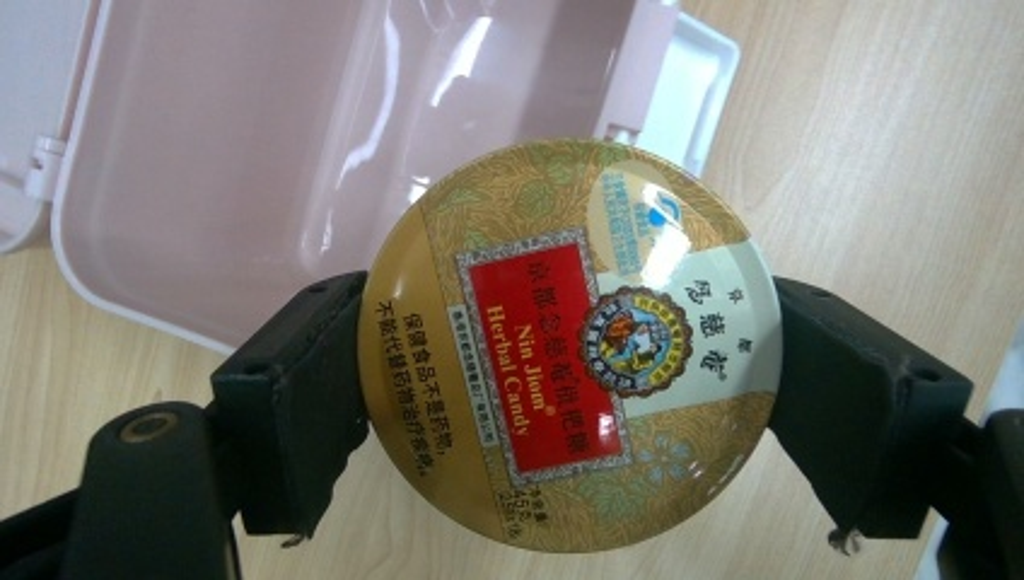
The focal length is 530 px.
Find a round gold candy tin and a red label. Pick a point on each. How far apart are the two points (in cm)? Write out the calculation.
Round gold candy tin: at (571, 332), depth ≈ 8.3 cm
Red label: at (532, 293), depth ≈ 8.3 cm
Offset across the image ≈ 0.9 cm
Depth offset = 8.3 − 8.3 = 0.0 cm
Distance = √(offset across the image² + depth offset²) = √(0.9² + 0.0²) = 0.9 cm
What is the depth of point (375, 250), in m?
0.277
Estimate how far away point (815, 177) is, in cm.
24.3
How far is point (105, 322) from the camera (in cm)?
30.9
